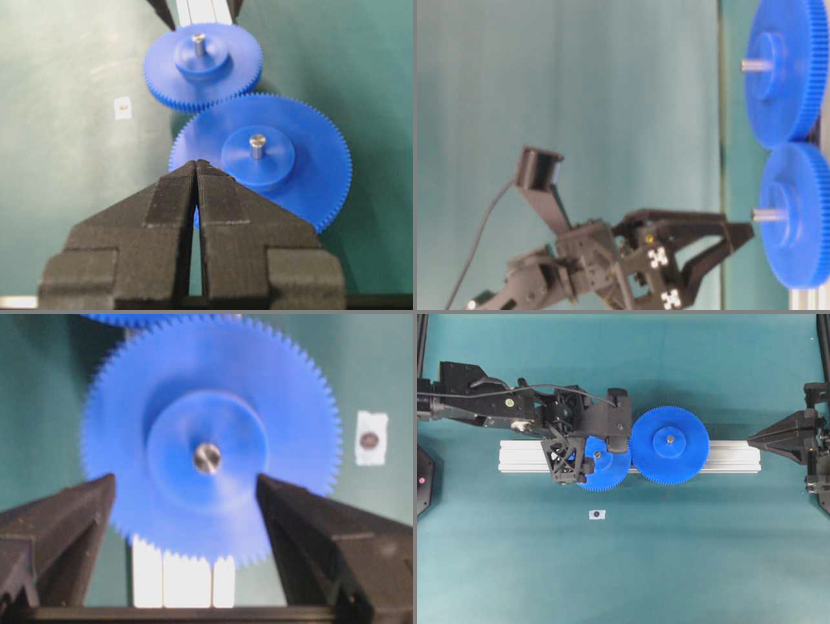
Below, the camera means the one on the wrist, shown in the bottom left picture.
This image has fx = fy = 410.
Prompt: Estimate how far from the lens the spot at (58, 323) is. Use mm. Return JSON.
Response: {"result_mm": 242}

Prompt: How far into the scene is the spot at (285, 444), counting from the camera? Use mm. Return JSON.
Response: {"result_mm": 196}

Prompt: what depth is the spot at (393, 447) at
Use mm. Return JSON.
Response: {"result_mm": 248}

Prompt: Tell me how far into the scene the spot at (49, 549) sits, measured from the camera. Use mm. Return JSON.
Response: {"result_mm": 106}

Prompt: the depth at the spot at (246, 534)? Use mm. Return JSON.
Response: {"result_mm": 209}

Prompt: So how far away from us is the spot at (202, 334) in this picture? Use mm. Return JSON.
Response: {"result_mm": 187}

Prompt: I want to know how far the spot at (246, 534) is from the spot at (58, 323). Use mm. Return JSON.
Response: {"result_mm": 164}

